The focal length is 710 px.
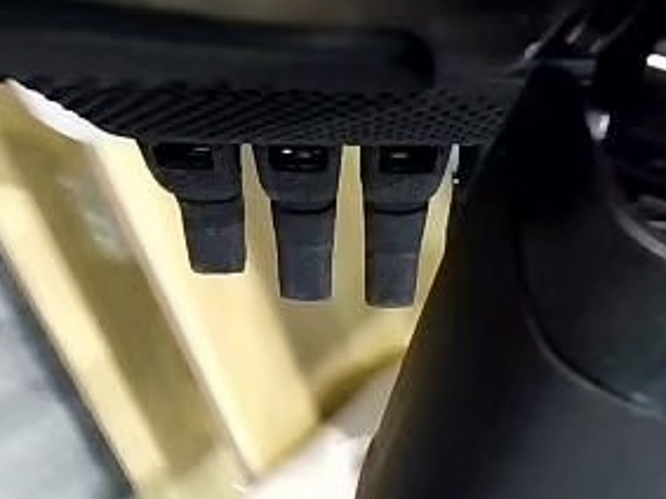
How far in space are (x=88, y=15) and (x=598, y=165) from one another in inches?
1.60

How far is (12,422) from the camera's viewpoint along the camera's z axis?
70.8cm

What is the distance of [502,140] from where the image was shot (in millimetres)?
61

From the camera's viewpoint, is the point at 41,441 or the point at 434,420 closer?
the point at 434,420

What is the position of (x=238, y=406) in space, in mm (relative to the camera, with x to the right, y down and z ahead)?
(-68, 115, 521)

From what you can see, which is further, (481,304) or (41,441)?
(41,441)

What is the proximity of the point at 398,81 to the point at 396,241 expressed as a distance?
0.11 m

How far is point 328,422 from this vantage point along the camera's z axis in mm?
577

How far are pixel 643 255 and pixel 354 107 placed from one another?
0.04m

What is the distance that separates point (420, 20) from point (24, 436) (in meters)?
0.76

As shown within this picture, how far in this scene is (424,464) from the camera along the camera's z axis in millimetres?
64

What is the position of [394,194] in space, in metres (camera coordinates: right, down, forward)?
(0.013, -0.011, 0.147)

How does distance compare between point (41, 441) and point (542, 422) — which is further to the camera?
point (41, 441)

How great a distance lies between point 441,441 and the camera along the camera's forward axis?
0.204 feet

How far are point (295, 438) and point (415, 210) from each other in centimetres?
43.6

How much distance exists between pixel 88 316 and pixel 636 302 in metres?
0.67

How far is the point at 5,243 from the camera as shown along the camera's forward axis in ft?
2.07

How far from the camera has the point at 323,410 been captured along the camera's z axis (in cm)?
59.2

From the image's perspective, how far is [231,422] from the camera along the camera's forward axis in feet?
1.70

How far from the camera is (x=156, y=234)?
0.49 m

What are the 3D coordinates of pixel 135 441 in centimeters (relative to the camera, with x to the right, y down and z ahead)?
(-19.3, 18.9, 70.6)
